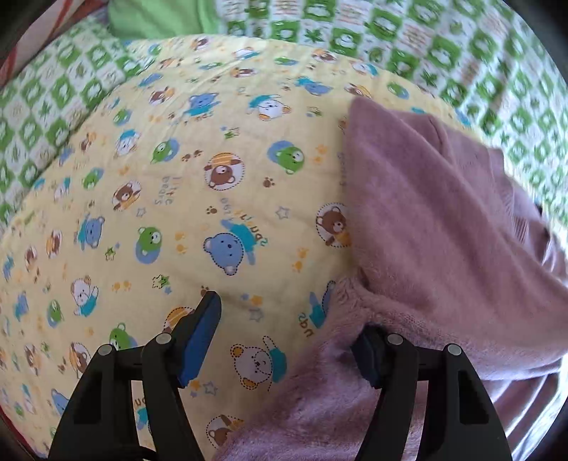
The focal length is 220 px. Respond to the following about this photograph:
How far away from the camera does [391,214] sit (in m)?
0.113

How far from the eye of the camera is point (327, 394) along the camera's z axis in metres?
0.088

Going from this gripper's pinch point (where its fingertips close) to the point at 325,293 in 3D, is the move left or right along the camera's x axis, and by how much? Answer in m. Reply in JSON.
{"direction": "right", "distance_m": 0.028}

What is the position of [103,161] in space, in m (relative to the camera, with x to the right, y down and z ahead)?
(-0.178, -0.079, 0.159)

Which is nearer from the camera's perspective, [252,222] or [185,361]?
[185,361]

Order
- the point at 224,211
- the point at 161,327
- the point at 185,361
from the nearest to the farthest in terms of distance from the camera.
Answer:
the point at 185,361
the point at 161,327
the point at 224,211

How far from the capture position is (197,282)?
0.427 feet

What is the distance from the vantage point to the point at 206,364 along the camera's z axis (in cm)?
11.0

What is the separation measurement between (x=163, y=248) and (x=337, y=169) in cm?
13.7

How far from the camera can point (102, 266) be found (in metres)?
0.126

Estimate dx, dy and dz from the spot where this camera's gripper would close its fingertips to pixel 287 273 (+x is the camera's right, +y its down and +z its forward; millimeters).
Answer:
(5, -14, 3)

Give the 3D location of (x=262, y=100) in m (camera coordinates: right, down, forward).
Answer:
(-0.015, -0.122, 0.165)

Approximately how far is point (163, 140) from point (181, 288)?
5.12 inches

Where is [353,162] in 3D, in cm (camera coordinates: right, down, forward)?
(4.7, -4.8, 12.8)

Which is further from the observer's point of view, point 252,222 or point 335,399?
point 252,222

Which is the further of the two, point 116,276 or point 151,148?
point 151,148

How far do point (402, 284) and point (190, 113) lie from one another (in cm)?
21.0

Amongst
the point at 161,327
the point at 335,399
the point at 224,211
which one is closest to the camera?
the point at 335,399

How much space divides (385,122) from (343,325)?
5.28 inches

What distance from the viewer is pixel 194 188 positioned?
0.497 feet

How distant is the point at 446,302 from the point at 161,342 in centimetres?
14.9

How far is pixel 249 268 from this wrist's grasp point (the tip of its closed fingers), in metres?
0.025

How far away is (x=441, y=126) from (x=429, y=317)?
0.164 m

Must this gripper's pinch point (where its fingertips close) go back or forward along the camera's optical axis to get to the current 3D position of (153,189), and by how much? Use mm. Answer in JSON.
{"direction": "forward", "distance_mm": 22}

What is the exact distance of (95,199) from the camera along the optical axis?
0.481 ft

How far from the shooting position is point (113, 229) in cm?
13.9

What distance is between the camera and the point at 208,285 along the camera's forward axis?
0.425ft
